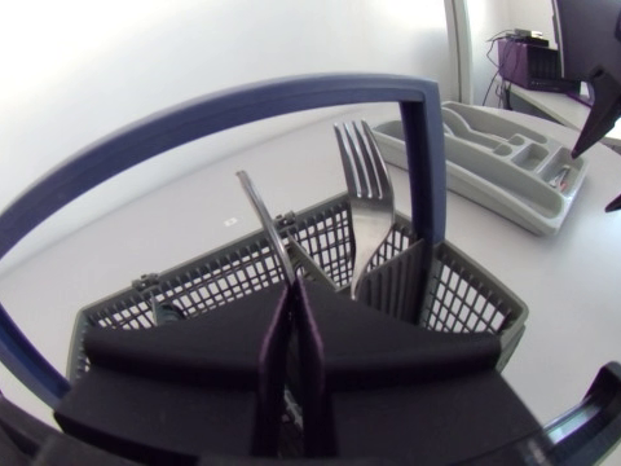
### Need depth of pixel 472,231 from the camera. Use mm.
Roughly 322 mm from the viewpoint.

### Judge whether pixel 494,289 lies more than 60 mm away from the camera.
Yes

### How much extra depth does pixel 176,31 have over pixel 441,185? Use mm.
Looks like 339 mm.

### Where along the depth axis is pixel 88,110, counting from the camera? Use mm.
Roughly 431 mm from the viewpoint.

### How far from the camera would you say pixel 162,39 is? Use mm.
454 mm or so.

